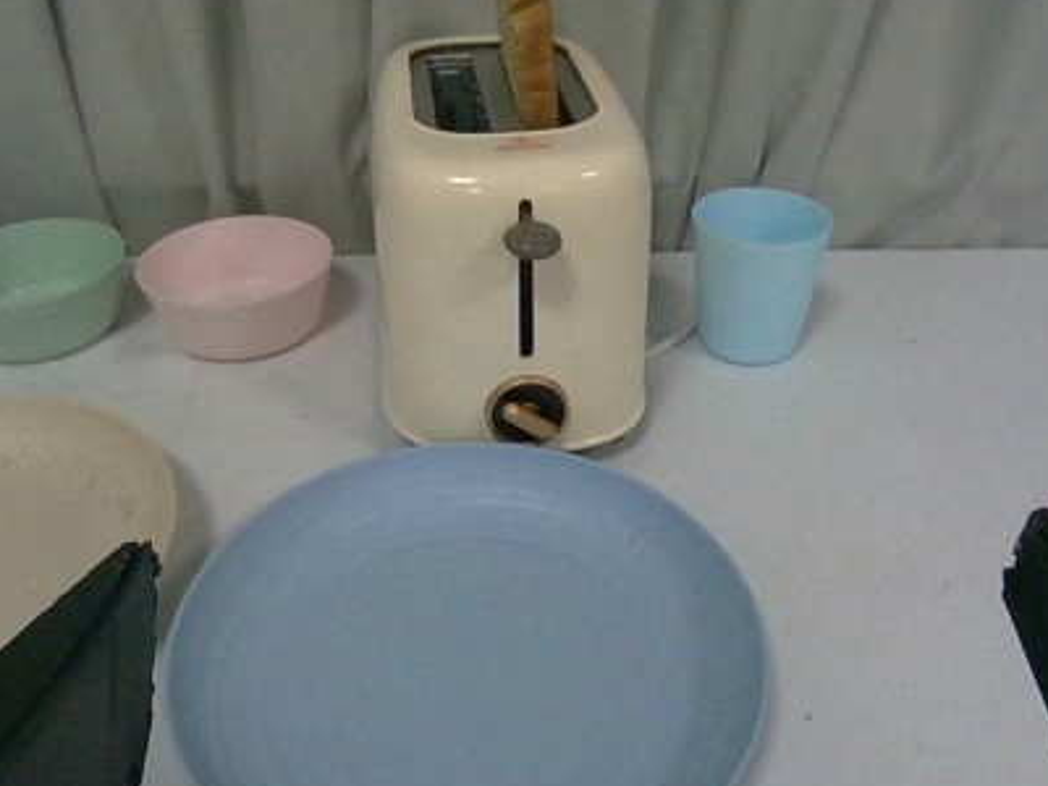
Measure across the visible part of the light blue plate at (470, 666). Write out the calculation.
Actual size ≈ 21.7 cm
Opposite edges: (171, 682), (763, 682)
Size in pixels = 763 − 171 = 592 px
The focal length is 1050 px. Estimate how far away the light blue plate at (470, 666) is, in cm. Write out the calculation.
Distance = focal length × actual size ÷ size in pixels = 1050 × 21.7 ÷ 592 = 38.5 cm
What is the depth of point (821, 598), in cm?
44.5
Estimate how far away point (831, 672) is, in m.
0.41
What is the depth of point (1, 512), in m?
0.50
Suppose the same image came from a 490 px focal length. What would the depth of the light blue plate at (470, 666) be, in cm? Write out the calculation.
Distance = focal length × actual size ÷ size in pixels = 490 × 21.7 ÷ 592 = 18.0 cm
